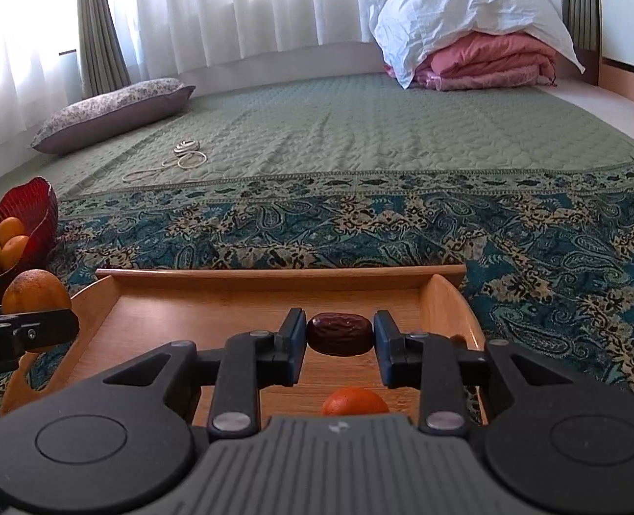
Q1. Give me the depth of pixel x=281, y=117. I need it in cm.
A1. 92.8 cm.

Q2. Say which is more distant from the camera: pixel x=162, y=91 or pixel x=222, y=99.
A2. Pixel x=222, y=99.

Q3. Does pixel x=56, y=66 appear closer to the camera than pixel x=539, y=232 in this picture?
A3. No.

Q4. Guess how far pixel x=539, y=47 is from the lens. I need it in cm.
A4. 90.9 cm.

